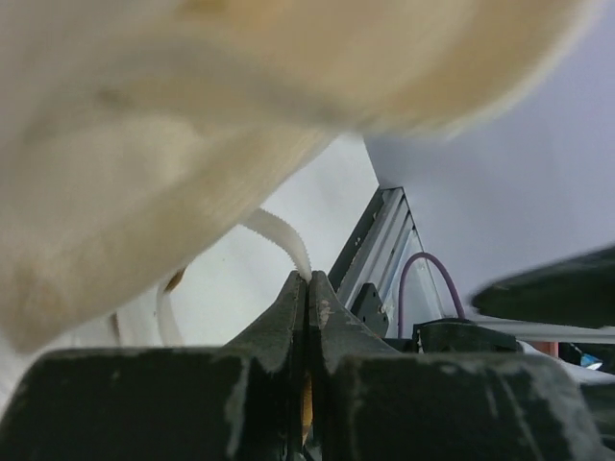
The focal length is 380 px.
The quilt at (144,163) lies at roughly 82 mm from the camera.
Between the spot at (438,345) and the spot at (131,317), the nearer to the camera turns out to be the spot at (131,317).
The distance from the quilt at (144,163) to the spot at (285,152) is 32 mm.
